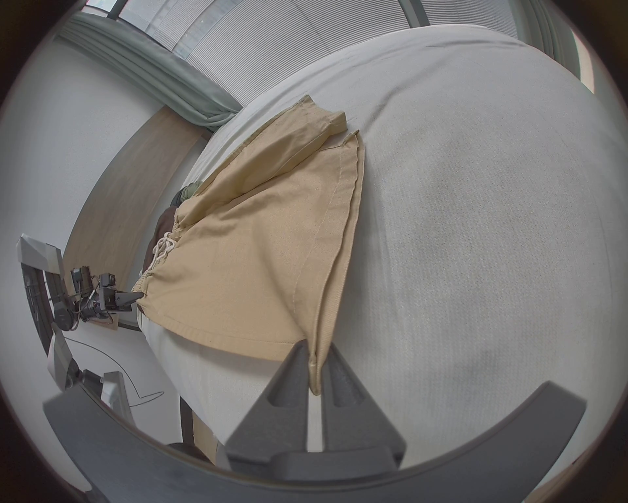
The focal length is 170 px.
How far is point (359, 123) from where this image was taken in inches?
7.42

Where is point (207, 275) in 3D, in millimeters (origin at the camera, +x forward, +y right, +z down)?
(208, -145, 33)

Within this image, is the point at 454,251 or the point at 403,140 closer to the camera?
the point at 454,251

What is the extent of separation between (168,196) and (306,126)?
109.5 centimetres

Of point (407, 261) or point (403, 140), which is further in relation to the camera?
point (403, 140)

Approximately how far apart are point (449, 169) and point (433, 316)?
117 millimetres

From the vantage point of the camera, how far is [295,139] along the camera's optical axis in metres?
0.201

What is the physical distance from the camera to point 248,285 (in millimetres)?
164

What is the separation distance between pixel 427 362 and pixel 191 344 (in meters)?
0.310

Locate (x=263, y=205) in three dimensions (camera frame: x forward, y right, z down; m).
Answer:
(0.203, -0.062, -0.058)

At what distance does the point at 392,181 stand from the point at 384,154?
39mm

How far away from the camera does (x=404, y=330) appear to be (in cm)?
9.4

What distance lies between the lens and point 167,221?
462 millimetres

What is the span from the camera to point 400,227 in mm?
119

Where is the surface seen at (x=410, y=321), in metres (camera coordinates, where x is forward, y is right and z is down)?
(0.094, 0.062, 0.044)

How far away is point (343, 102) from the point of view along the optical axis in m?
0.233

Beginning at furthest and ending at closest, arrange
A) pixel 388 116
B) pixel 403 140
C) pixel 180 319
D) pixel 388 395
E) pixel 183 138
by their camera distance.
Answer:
pixel 183 138 > pixel 180 319 > pixel 388 116 > pixel 403 140 > pixel 388 395

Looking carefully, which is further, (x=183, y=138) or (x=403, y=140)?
(x=183, y=138)

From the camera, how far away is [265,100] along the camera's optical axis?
623 mm

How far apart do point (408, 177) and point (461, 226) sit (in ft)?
0.200

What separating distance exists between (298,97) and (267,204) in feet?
1.326

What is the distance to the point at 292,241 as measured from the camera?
14.9cm

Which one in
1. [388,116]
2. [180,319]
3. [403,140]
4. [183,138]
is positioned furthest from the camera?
[183,138]
